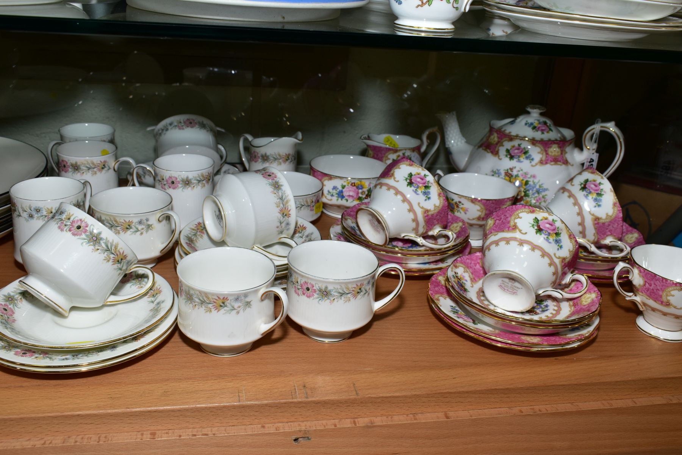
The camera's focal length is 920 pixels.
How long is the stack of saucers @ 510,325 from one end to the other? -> It's 16.7 cm long.
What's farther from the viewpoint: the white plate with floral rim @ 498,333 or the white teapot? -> The white teapot is farther.
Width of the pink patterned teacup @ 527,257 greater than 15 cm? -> no
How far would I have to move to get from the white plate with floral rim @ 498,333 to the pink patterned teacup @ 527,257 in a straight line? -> That's roughly 7.9 cm.
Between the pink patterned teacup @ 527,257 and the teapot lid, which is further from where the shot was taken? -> It would be the teapot lid.
